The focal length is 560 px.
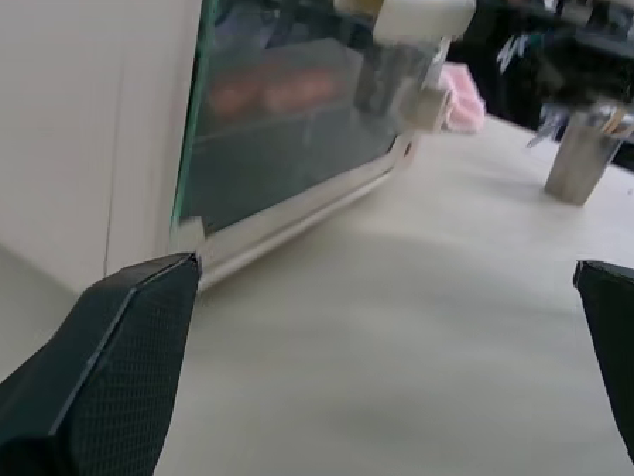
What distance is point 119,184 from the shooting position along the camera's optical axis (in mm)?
214

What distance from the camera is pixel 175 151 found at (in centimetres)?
20.2

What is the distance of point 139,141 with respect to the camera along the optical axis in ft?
0.663

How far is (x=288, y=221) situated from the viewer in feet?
1.049

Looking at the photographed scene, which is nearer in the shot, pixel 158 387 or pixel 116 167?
pixel 158 387

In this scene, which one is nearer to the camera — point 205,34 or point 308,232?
point 205,34

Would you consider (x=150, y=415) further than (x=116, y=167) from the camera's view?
No

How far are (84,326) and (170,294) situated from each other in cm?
1.8

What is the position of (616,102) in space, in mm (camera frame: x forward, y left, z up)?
(286, -159, 72)

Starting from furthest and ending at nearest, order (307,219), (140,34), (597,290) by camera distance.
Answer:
1. (307,219)
2. (140,34)
3. (597,290)

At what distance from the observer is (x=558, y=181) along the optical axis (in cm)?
55.3

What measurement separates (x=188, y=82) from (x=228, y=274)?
4.28 inches

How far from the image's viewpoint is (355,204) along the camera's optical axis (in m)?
0.415

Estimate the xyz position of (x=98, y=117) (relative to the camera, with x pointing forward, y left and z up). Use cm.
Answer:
(20.8, 8.0, 4.4)

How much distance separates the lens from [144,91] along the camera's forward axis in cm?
19.3

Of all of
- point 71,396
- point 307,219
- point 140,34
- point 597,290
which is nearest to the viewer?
point 71,396

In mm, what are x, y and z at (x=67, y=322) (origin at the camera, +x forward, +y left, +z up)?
(71, 31, -11)

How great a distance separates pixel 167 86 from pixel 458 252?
259mm

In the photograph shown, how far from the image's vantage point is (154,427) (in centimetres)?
8.0

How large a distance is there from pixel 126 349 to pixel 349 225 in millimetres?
320

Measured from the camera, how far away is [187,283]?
0.312 feet

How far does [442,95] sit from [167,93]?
27.1cm
